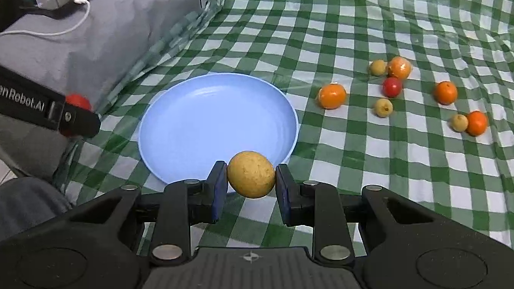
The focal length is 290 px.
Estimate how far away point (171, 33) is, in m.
0.51
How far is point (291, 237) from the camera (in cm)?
25.8
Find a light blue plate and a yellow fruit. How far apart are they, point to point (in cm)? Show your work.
Light blue plate: pixel (213, 116), depth ≈ 37.6 cm
Yellow fruit: pixel (251, 174), depth ≈ 13.4 cm
Difference in the image plane ≈ 5.4 cm
Depth difference = 37.6 − 13.4 = 24.2 cm
Distance = √(difference in the image plane² + depth difference²) = √(5.4² + 24.2²) = 24.8 cm
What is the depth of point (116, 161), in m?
0.33
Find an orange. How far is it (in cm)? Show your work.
Pixel: (331, 96)
Opposite edges: (318, 103), (345, 89)
Size in pixels = √((345 − 318)² + (103 − 89)²) = 30 px
Actual size ≈ 4.2 cm
Distance from the camera = focal length × actual size / size in pixels = 290 × 4.2 / 30 = 40.6 cm
